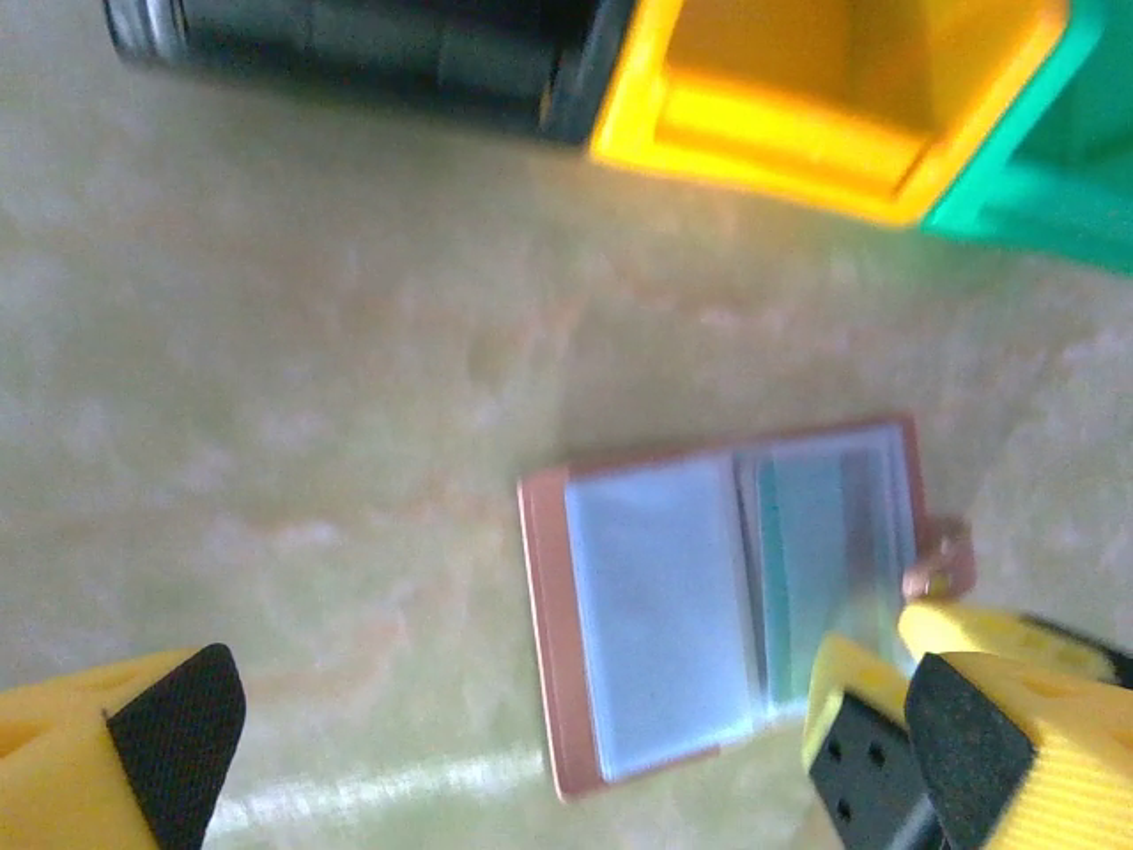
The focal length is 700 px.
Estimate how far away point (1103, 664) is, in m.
0.21
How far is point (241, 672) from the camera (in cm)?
19.5
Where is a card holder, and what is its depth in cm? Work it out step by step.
Pixel: (694, 574)
Edges: (711, 449), (753, 733)
Size in the image = sqrt((753 - 711)^2 + (733 - 449)^2) = 287 px
Physical size ≈ 9.8 cm
Depth = focal length * physical size / size in the image = 700 * 9.8 / 287 = 23.9 cm
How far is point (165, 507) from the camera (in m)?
0.19
